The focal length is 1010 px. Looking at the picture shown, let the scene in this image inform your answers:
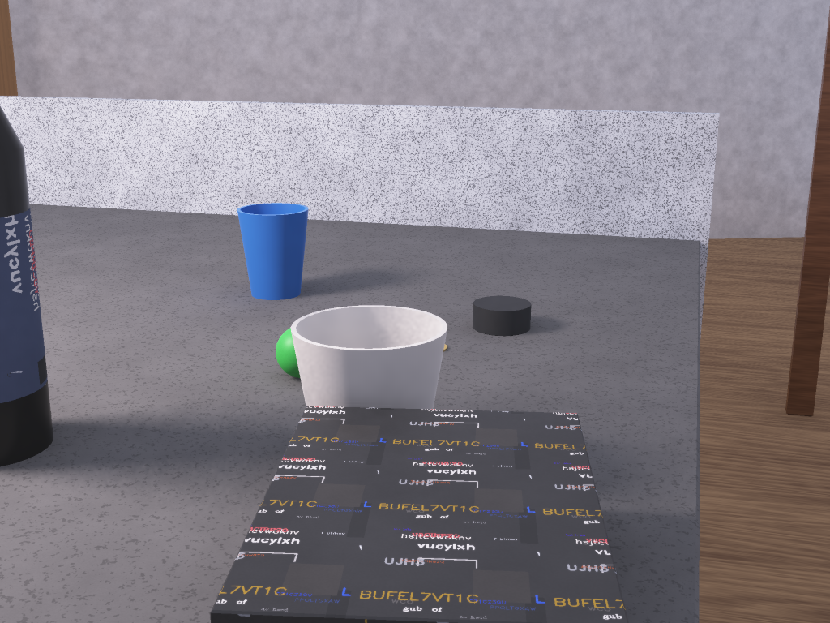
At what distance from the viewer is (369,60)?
158.10 inches

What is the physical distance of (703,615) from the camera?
1583 mm

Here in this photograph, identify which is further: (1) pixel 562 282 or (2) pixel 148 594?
(1) pixel 562 282

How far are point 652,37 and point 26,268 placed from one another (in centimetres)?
387.4

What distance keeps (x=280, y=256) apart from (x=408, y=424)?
1.538 feet

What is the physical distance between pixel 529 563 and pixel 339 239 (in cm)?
89.6

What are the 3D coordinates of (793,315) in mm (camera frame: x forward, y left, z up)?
(3221, -1211, -14)

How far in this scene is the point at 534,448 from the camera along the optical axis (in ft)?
1.625

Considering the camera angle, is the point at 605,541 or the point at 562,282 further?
the point at 562,282

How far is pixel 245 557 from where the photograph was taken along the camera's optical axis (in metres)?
0.393

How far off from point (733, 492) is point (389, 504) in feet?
5.613

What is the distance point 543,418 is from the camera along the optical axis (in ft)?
1.749

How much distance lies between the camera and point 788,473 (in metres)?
2.087

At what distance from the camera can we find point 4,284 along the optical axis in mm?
587

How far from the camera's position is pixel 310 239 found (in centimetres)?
125.5

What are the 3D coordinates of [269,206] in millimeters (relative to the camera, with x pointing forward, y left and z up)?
(1008, 145, 105)

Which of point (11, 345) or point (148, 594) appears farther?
point (11, 345)
